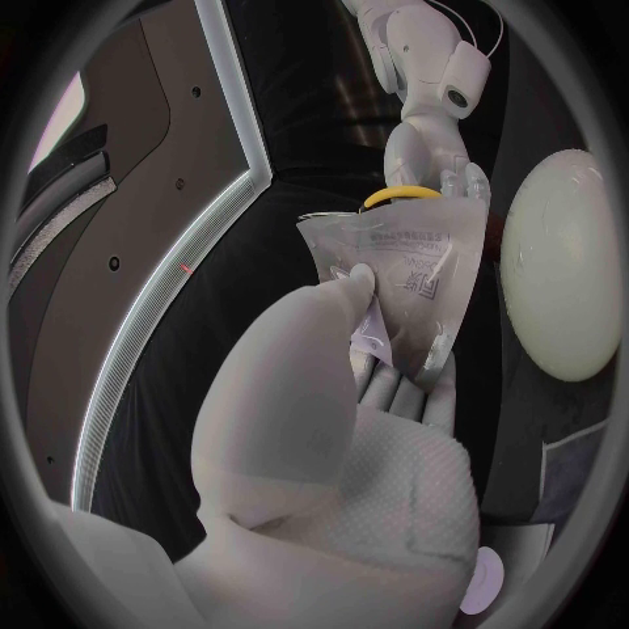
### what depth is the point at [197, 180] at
Approximately 96.1 cm.

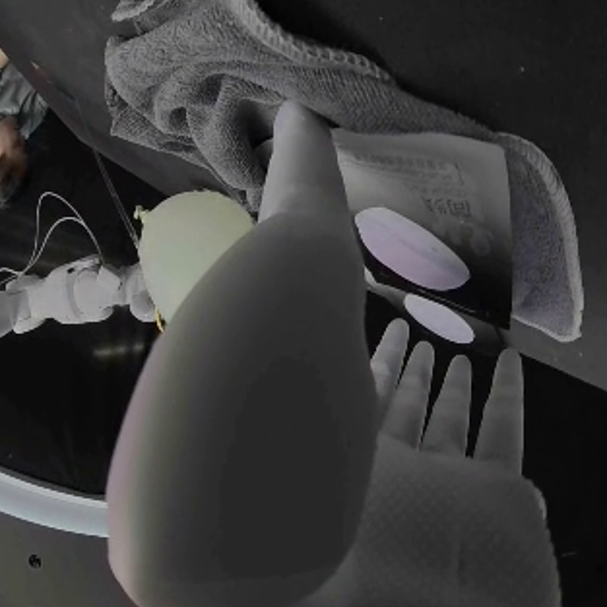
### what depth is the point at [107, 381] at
Approximately 122.7 cm.

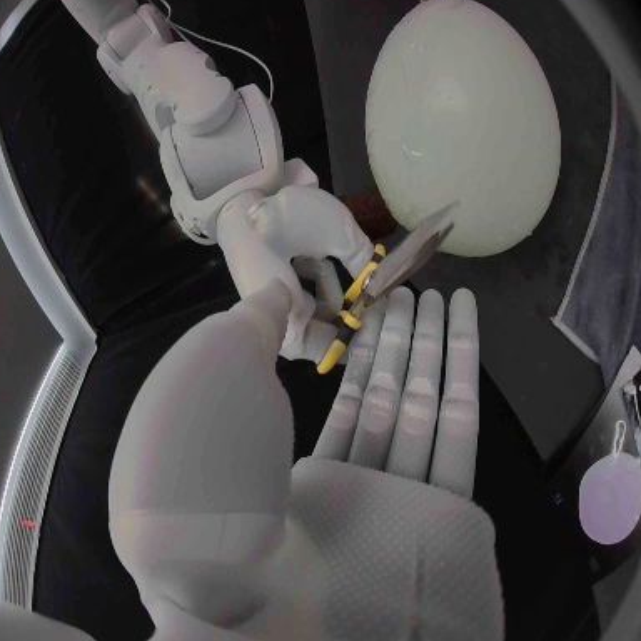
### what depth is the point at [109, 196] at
Approximately 79.4 cm.

